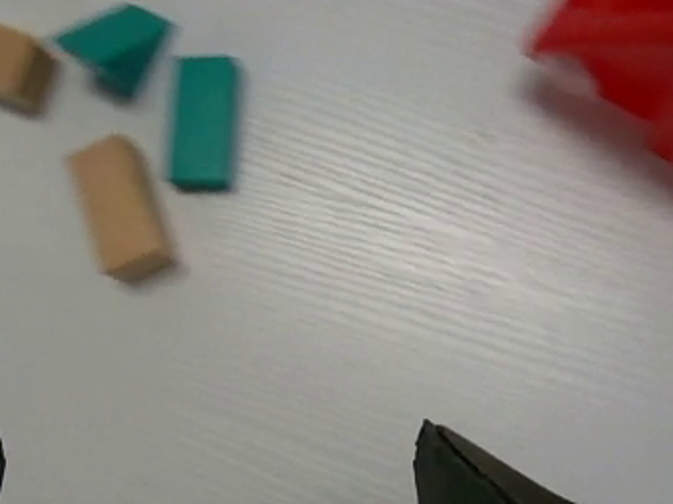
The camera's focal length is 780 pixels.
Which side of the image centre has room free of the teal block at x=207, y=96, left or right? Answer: right
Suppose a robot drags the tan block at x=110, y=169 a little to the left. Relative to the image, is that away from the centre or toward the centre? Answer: away from the centre
